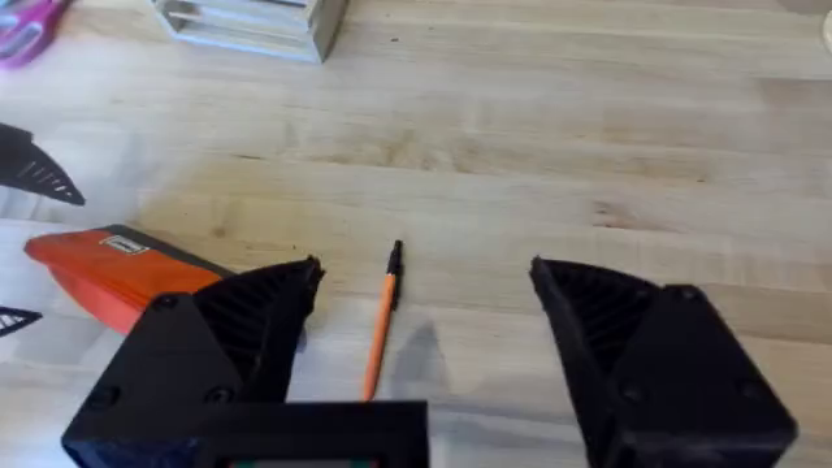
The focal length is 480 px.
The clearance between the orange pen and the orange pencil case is 13.5cm.
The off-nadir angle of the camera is 18°.
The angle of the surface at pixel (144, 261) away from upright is 33°.
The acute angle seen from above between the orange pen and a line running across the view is 80°.
